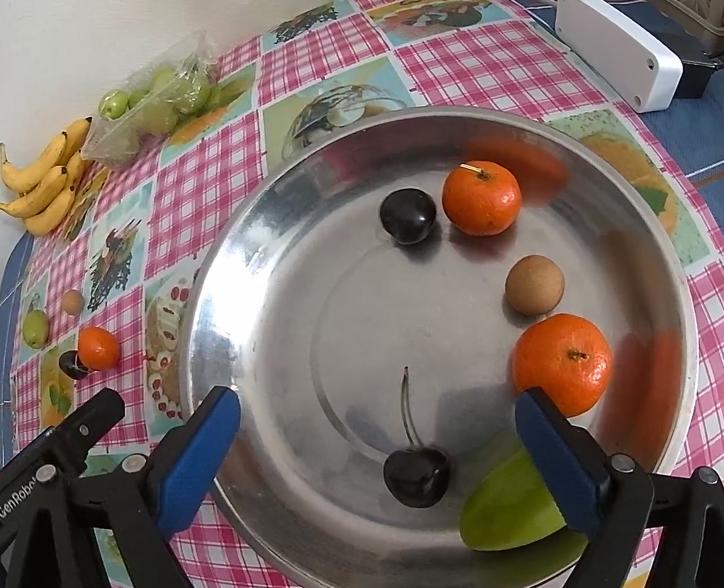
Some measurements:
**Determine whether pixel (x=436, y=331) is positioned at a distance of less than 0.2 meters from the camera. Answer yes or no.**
Yes

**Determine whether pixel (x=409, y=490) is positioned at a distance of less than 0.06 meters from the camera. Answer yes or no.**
No

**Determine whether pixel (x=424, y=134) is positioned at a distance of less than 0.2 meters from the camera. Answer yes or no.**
Yes

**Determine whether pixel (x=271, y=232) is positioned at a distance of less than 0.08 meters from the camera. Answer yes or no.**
No

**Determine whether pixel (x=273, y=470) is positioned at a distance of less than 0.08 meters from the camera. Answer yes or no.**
No

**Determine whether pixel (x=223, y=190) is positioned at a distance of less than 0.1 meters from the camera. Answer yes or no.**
No

